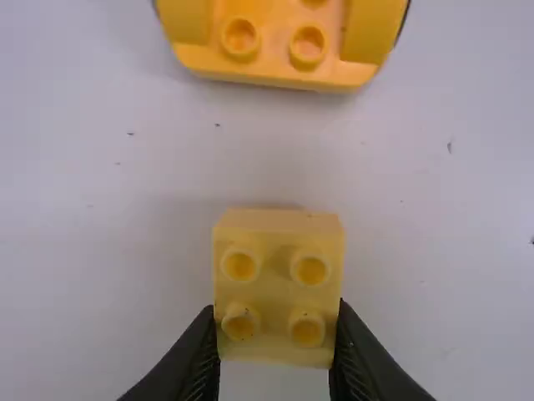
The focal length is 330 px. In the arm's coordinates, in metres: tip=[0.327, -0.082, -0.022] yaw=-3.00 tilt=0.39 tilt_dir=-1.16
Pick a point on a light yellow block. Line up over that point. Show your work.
Light yellow block: pixel (279, 284)
Spot straight below the gripper: (275, 322)
Gap right in the picture ≈ 0.002 m
Gap up in the picture ≈ 0.016 m
Picture right, in the arm's axes = (cos(yaw), sin(yaw)) = (cos(-3.00), sin(-3.00)) = (-0.990, -0.141)
Picture up, in the arm's axes = (-sin(yaw), cos(yaw)) = (0.141, -0.990)
Move = gap right * picture right + gap up * picture up = 0.002 * (-0.990, -0.141) + 0.016 * (0.141, -0.990) = (0.000, -0.016) m
New position = tip + move = (0.327, -0.082) + (0.000, -0.016) = (0.327, -0.098) m
Length of the move = sqrt(0.000^2 + (-0.016)^2) = 0.016 m
Lined up to begin with (within 0.02 m)? 0.016 < 0.02, so yes
